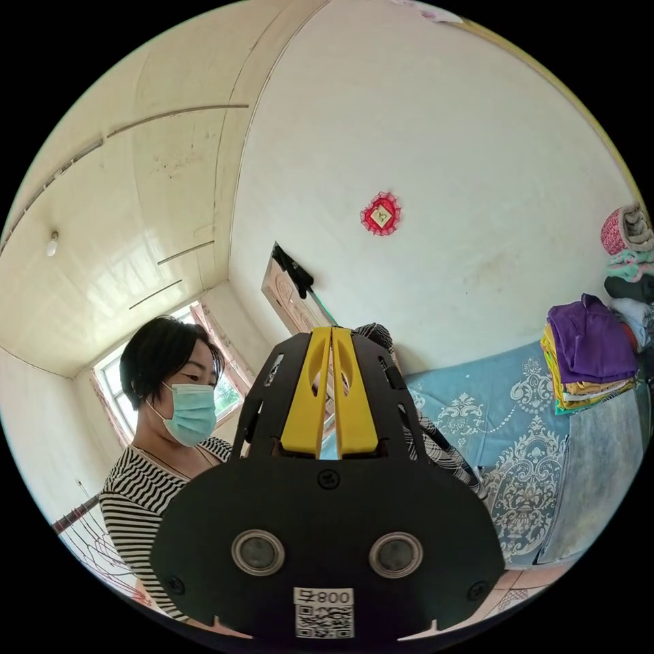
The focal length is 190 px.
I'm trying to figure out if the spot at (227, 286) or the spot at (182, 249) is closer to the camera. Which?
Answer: The spot at (182, 249) is closer to the camera.
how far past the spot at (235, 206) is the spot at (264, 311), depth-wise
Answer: Roughly 1.13 metres farther from the camera.
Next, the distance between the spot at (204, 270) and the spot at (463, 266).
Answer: It's about 3.51 metres.
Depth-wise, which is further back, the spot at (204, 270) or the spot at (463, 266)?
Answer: The spot at (204, 270) is the more distant one.
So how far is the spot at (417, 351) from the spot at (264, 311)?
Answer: About 2.52 metres.
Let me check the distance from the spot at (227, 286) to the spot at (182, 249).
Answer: Roughly 1.51 metres.
